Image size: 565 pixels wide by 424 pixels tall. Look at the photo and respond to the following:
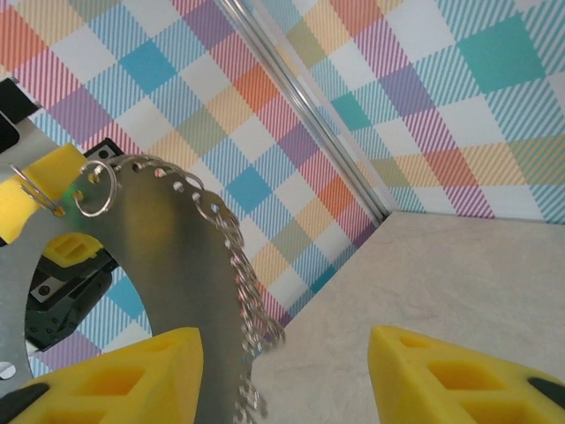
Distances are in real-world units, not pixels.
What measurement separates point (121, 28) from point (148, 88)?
0.428ft

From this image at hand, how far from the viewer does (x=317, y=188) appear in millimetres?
918

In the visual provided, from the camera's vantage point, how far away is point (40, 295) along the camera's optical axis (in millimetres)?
205

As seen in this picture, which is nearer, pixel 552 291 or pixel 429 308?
pixel 552 291

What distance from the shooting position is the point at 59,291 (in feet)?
0.684

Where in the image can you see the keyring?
(113, 187)

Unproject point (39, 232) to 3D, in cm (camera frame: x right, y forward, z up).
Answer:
(-10.1, 14.5, -0.8)

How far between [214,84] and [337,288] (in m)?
0.556

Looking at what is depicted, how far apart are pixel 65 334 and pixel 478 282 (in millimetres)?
589

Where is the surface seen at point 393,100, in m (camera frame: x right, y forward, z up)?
(0.220, 0.660, 0.216)

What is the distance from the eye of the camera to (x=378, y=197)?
952mm

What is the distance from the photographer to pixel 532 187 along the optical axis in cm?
56.2

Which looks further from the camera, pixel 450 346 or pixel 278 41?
pixel 278 41

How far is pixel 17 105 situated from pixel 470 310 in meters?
0.611

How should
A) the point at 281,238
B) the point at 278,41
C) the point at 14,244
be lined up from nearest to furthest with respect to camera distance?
the point at 14,244 < the point at 278,41 < the point at 281,238

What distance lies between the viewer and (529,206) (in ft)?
1.941

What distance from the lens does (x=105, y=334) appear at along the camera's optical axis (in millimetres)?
737

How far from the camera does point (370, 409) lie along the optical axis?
0.518 m
